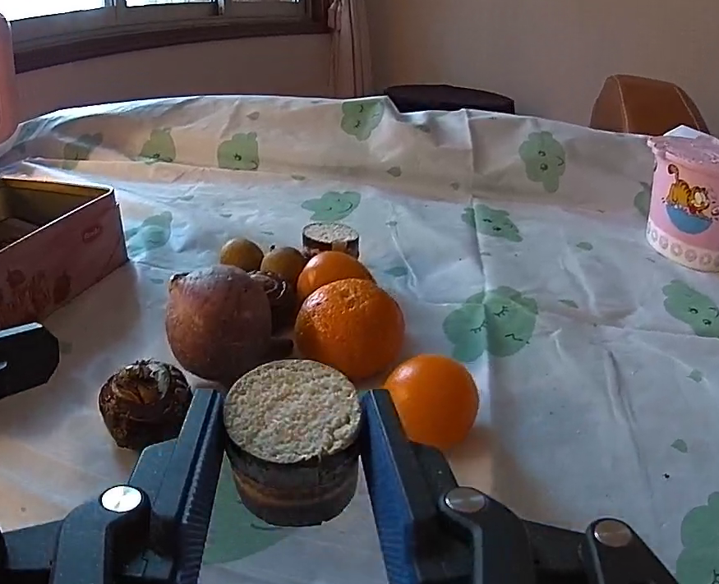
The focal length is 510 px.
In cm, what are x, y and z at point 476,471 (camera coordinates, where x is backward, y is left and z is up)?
(-17.0, -4.3, -6.4)

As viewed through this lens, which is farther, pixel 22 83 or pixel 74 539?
pixel 22 83

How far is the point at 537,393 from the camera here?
0.21 metres

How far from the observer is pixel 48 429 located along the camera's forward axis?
17.0 cm

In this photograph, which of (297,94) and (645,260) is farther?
(297,94)

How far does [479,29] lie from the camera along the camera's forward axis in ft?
7.29

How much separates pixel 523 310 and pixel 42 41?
1.45 meters

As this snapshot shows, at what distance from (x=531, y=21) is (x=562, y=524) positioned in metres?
2.50

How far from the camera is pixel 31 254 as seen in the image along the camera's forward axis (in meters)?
0.22

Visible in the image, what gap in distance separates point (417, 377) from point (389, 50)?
103.47 inches

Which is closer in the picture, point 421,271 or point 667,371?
point 667,371

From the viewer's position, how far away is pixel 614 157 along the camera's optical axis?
42.4 centimetres

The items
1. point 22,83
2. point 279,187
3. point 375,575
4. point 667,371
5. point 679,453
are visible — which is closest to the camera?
point 375,575

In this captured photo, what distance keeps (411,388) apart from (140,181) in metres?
0.37

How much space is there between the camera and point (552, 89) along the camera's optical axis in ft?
7.21

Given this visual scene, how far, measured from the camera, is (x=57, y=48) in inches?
43.41

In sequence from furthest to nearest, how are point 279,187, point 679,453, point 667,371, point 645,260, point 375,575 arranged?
point 279,187 → point 645,260 → point 667,371 → point 679,453 → point 375,575

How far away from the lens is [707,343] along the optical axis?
0.24 m

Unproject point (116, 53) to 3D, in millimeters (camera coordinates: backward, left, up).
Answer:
(-1287, 725, 733)

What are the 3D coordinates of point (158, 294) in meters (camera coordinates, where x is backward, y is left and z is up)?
(-0.267, 0.112, -0.002)

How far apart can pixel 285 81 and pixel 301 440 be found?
2.21 metres

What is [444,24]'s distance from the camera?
7.473ft

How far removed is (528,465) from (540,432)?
20mm
